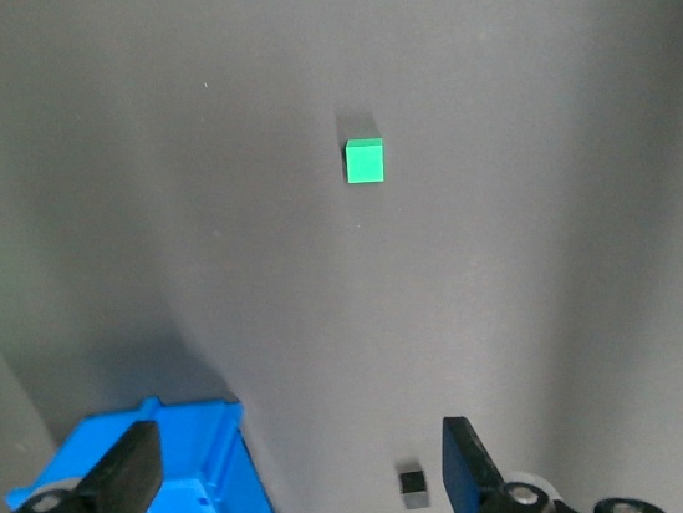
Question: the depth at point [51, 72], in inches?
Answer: approximately 19.0 in

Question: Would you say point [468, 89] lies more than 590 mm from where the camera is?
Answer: no

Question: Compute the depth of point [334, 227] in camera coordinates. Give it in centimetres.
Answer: approximately 53.3 cm

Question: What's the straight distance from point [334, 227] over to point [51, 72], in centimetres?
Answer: approximately 32.7 cm

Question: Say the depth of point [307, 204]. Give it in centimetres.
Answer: approximately 52.4 cm

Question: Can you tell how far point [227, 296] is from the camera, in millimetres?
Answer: approximately 581 mm

